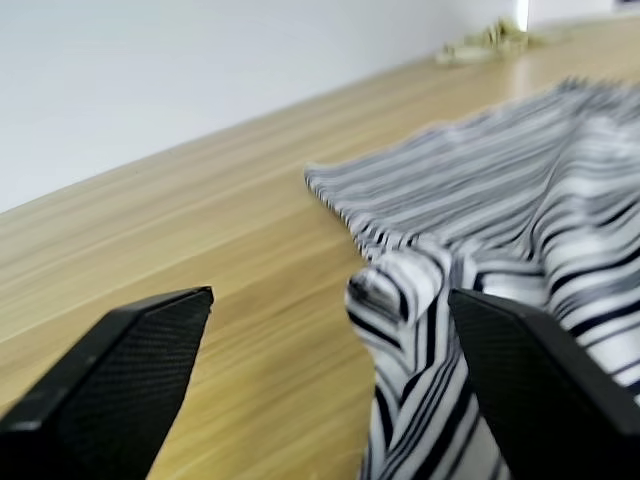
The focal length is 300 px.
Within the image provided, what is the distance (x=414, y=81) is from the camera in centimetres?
54.3

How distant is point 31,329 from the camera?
239mm

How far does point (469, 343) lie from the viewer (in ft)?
0.29

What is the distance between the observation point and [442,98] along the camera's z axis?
1.451 ft

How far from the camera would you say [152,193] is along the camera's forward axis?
1.352 ft

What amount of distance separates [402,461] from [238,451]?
2.74 inches

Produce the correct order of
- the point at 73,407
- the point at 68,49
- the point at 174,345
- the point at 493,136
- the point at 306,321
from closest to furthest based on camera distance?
the point at 73,407 < the point at 174,345 < the point at 306,321 < the point at 493,136 < the point at 68,49

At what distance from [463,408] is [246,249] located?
193mm

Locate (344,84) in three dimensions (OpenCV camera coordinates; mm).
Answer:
(36, -357, 617)

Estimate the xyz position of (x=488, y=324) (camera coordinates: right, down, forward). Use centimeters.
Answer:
(4.1, 1.6, 7.7)

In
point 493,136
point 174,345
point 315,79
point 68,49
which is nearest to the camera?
point 174,345

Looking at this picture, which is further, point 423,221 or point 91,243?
point 91,243

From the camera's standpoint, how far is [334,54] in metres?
0.59

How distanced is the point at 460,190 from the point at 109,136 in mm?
542

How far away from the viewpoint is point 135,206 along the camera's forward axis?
0.39 metres

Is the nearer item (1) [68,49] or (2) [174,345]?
(2) [174,345]

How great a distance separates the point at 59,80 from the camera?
431 mm

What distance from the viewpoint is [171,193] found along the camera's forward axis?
39.7cm

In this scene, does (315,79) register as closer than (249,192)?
No

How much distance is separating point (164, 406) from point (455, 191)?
0.25 meters

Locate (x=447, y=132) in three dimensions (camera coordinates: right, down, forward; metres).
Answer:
(0.130, -0.137, 0.327)

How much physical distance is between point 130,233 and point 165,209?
0.05 metres

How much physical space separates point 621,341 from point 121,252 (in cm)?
37.4
